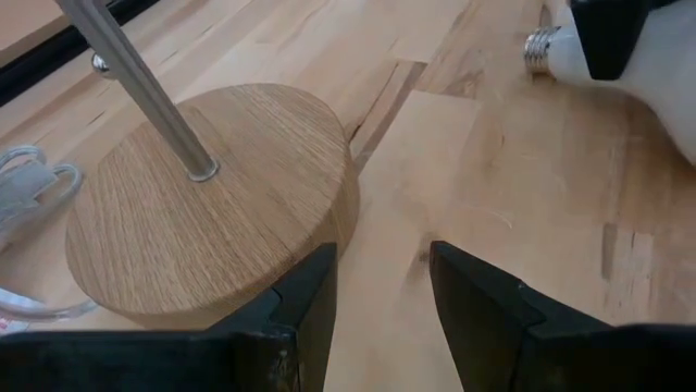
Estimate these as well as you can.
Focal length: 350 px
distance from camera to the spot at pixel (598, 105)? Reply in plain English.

The spot at pixel (598, 105) is at a depth of 238mm.

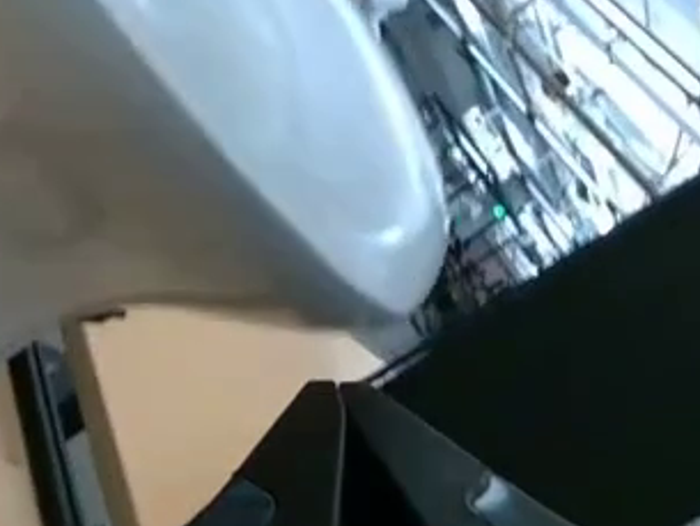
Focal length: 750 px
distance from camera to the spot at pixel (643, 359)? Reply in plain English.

The spot at pixel (643, 359) is at a depth of 1196mm.

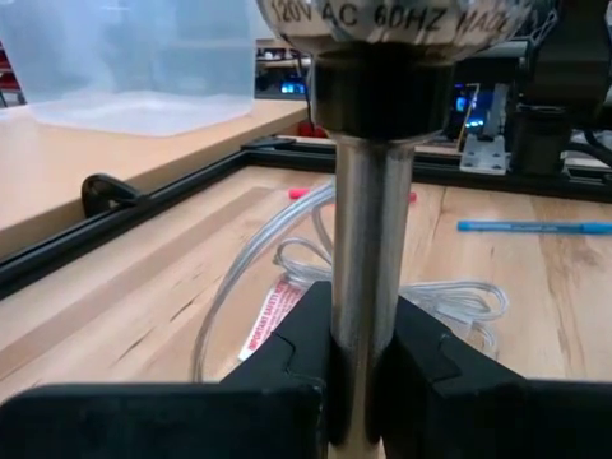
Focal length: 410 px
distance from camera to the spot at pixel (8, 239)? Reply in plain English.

The spot at pixel (8, 239) is at a depth of 356mm.

